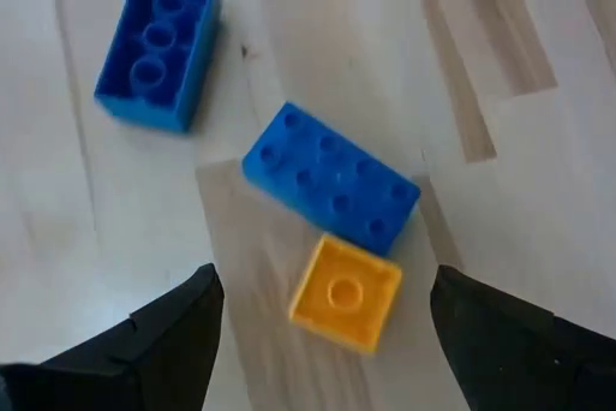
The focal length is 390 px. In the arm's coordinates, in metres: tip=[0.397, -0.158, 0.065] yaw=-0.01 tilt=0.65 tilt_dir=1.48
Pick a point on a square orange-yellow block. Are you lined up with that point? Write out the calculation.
Square orange-yellow block: at (351, 280)
Spot straight below the gripper: (312, 298)
Offset right in the picture ≈ 0.014 m
Offset up in the picture ≈ 0.006 m
Picture right, in the arm's axes = (cos(yaw), sin(yaw)) = (cos(-0.01), sin(-0.01)) = (1.000, -0.010)
Picture up, in the arm's axes = (-sin(yaw), cos(yaw)) = (0.010, 1.000)
Move = offset right · picture right + offset up · picture up = 0.014 · (1.000, -0.010) + 0.006 · (0.010, 1.000) = (0.014, 0.006) m
New position = tip + move = (0.397, -0.158) + (0.014, 0.006) = (0.411, -0.152) m
Distance to move = √(0.014² + 0.006²) = 0.015 m
Lined up (within 0.02 m)? 0.015 < 0.02, so yes
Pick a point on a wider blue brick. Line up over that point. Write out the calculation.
Wider blue brick: at (316, 172)
Spot straight below the gripper: (312, 298)
Offset right in the picture ≈ 0.002 m
Offset up in the picture ≈ 0.046 m
Picture right, in the arm's axes = (cos(yaw), sin(yaw)) = (cos(-0.01), sin(-0.01)) = (1.000, -0.010)
Picture up, in the arm's axes = (-sin(yaw), cos(yaw)) = (0.010, 1.000)
Move = offset right · picture right + offset up · picture up = 0.002 · (1.000, -0.010) + 0.046 · (0.010, 1.000) = (0.002, 0.046) m
New position = tip + move = (0.397, -0.158) + (0.002, 0.046) = (0.399, -0.112) m
Distance to move = √(0.002² + 0.046²) = 0.046 m
Lined up before the move (within 0.02 m)? 0.046 ≥ 0.02, so no
